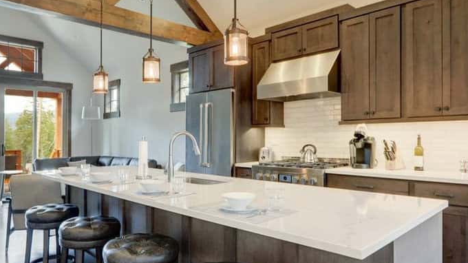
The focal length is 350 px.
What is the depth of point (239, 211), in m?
1.538
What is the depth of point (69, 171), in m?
3.146
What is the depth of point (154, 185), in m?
2.027
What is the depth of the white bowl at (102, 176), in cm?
271.0
